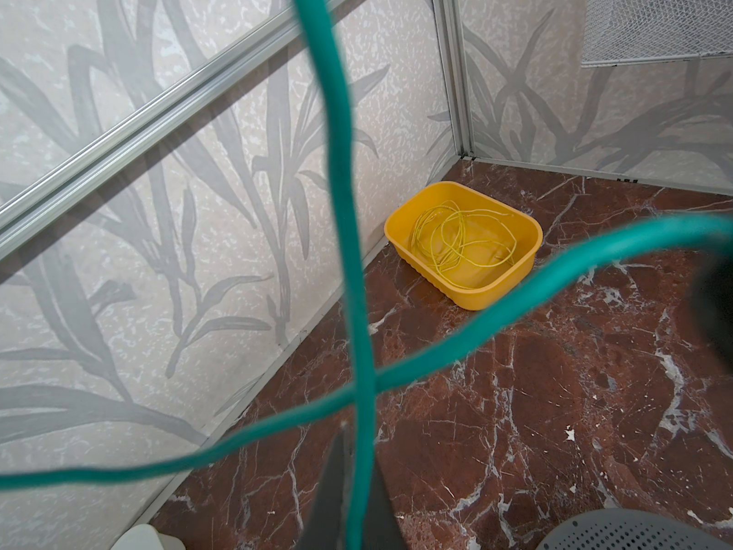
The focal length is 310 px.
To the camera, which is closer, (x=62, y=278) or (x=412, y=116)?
(x=62, y=278)

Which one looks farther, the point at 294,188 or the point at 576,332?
the point at 294,188

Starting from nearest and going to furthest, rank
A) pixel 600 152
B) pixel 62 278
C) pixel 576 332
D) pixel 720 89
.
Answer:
pixel 62 278, pixel 576 332, pixel 720 89, pixel 600 152

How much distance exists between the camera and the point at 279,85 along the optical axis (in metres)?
0.442

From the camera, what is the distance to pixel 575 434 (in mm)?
357

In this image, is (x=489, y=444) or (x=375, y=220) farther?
(x=375, y=220)

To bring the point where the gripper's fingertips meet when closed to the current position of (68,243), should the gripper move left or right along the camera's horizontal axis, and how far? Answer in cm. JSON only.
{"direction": "left", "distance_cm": 33.1}

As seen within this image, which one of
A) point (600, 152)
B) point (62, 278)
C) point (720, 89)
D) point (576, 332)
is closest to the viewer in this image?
point (62, 278)

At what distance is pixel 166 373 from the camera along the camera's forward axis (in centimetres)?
45.7

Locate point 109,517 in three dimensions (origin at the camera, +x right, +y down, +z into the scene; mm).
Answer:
(-399, 351, 462)

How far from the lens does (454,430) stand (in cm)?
40.0

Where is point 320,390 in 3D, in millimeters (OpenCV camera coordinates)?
(-75, 174, 498)

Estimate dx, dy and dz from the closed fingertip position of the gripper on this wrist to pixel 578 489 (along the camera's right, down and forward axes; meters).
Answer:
(0.223, 0.156, 0.235)

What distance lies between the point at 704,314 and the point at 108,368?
1.784 ft

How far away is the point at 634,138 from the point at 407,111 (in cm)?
40.0

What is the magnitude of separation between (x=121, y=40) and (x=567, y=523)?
1.985 ft

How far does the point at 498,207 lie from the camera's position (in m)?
0.514

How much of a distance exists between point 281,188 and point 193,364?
0.980 ft

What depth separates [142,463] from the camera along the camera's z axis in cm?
47.2

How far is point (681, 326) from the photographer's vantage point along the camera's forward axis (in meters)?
0.384

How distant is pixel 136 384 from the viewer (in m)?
0.431

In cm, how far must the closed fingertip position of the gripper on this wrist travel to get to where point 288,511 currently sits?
41.0

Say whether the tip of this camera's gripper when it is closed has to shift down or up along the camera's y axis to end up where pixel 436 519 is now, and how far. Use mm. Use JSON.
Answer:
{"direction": "down", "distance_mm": 207}

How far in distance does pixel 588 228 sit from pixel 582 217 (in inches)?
1.03

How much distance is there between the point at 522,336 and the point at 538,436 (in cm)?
12.1

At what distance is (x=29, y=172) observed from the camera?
0.296 m

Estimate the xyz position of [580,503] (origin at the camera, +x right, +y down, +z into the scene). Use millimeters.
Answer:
(216, 216, 323)
